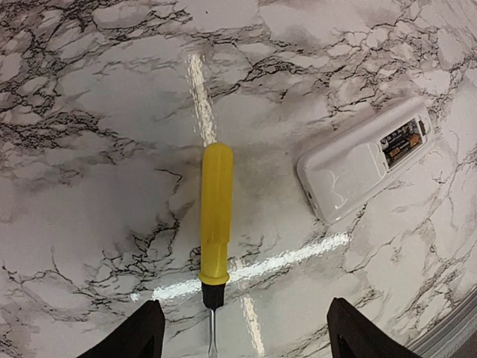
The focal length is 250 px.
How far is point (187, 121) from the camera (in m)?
0.144
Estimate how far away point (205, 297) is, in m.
0.144
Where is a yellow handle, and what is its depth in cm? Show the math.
Position in the image: (218, 163)
Edge pixels: (213, 285), (218, 143)
Size in the image = √((218 − 213)² + (285 − 143)²) = 142 px
Physical size ≈ 8.2 cm
Distance from the camera = focal length × physical size ÷ size in the image = 250 × 8.2 ÷ 142 = 14.4 cm
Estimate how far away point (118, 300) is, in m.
0.144
